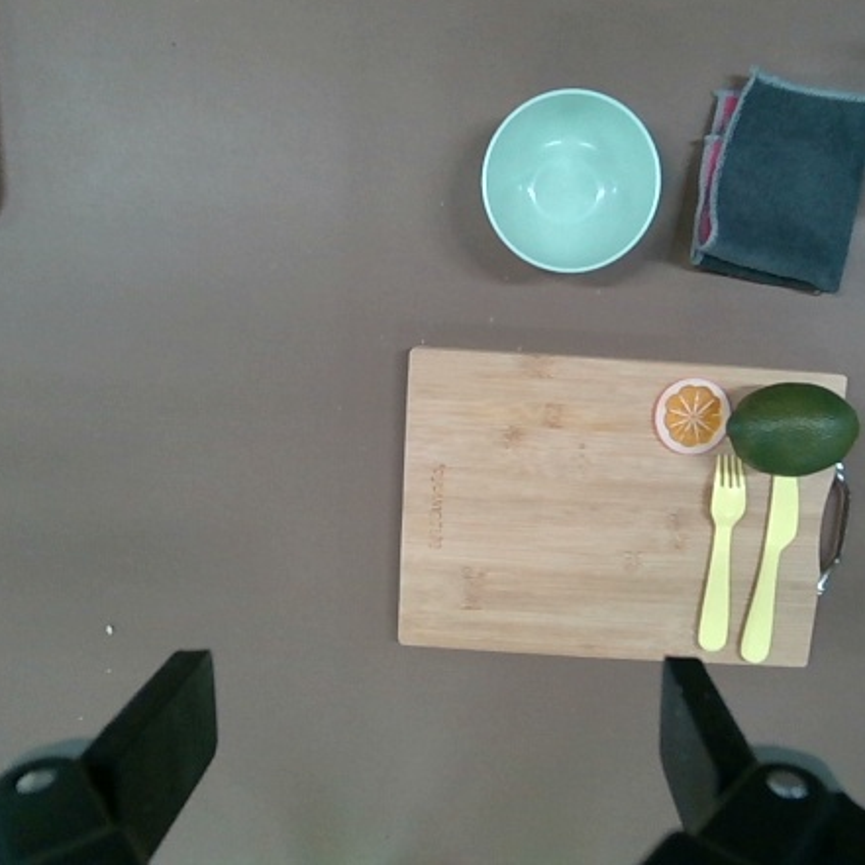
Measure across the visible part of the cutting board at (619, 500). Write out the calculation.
Physical span: about 23.6 cm
Opposite edges: (611, 656), (628, 362)
Span in the image = sqrt((628 - 611)^2 + (656 - 362)^2) = 294 px
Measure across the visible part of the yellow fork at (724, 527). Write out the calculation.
Physical span: about 15.7 cm
Opposite edges: (713, 650), (732, 455)
Span in the image = sqrt((732 - 713)^2 + (650 - 455)^2) = 196 px
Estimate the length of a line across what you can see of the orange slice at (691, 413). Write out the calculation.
Physical span: about 5.6 cm
Opposite edges: (691, 379), (691, 454)
Span in the image = 454 - 379 = 75 px
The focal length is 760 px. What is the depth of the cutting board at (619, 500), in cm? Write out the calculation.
Depth = focal length * physical span / span in the image = 760 * 23.6 / 294 = 61.0 cm
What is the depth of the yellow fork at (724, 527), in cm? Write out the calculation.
Depth = focal length * physical span / span in the image = 760 * 15.7 / 196 = 60.9 cm
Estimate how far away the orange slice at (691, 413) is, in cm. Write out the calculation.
Depth = focal length * physical span / span in the image = 760 * 5.6 / 75 = 56.7 cm
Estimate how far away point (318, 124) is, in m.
0.558
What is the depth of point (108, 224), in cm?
57.1
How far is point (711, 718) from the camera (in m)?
0.122
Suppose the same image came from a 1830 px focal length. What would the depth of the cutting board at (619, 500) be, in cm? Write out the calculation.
Depth = focal length * physical span / span in the image = 1830 * 23.6 / 294 = 146.9 cm
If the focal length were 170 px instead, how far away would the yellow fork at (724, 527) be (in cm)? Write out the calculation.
Depth = focal length * physical span / span in the image = 170 * 15.7 / 196 = 13.6 cm
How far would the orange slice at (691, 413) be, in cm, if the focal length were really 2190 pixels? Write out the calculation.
Depth = focal length * physical span / span in the image = 2190 * 5.6 / 75 = 163.5 cm
